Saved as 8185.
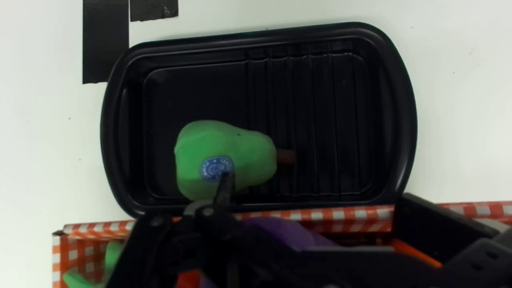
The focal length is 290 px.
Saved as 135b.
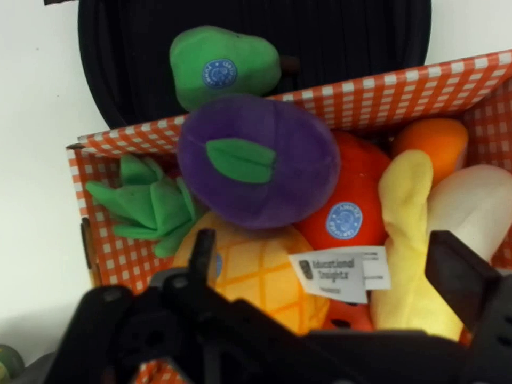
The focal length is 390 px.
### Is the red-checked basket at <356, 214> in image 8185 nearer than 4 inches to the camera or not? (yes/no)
no

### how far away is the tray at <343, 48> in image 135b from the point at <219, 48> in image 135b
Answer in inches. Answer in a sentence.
The point at <219, 48> in image 135b and the tray at <343, 48> in image 135b sit about 4.2 inches from each other.

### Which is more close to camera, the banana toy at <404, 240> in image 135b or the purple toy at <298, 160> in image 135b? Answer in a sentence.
Comparing how far the banana toy at <404, 240> in image 135b and the purple toy at <298, 160> in image 135b are from the camera, the nearer is the purple toy.

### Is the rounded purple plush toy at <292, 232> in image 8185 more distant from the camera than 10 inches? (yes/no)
no

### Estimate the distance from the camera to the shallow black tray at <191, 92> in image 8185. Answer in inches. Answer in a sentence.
From the look of it, the shallow black tray at <191, 92> in image 8185 is 10.8 inches from the camera.

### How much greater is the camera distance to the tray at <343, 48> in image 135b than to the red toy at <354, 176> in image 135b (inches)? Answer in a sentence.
The range offset of the tray at <343, 48> in image 135b beyond the red toy at <354, 176> in image 135b is 3.0 inches.

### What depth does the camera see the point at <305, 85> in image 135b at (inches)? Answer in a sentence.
In camera coordinates, the point at <305, 85> in image 135b has a depth of 12.3 inches.

